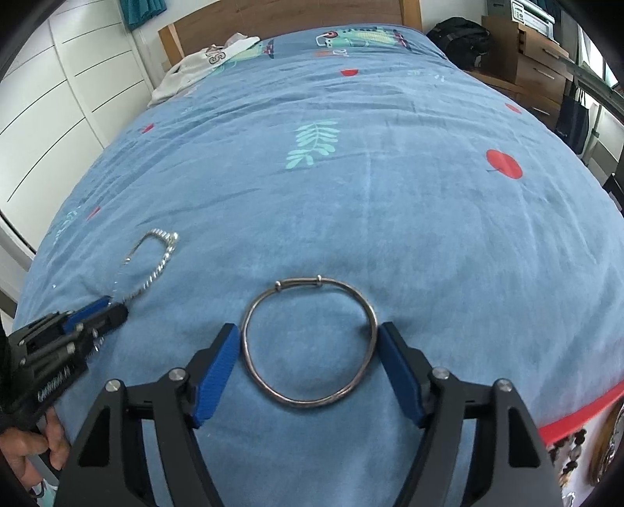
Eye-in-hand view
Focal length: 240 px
the spot at (x=435, y=141) / the spot at (x=264, y=384) distance (cm):
25.4
camera-to-spot at (x=253, y=390) distance (cm):
10.5
viewer distance to the spot at (x=157, y=145) (cm):
32.8
the spot at (x=157, y=145) distance from the spot at (x=253, y=390) (cm):
42.7
deeper of the spot at (x=435, y=141) and the spot at (x=264, y=384):
spot at (x=435, y=141)
range the spot at (x=125, y=285) to the spot at (x=295, y=68) (cm):
62.7
range to the spot at (x=125, y=285) (cm):
15.7
the spot at (x=295, y=68) z-depth (cm):
47.5
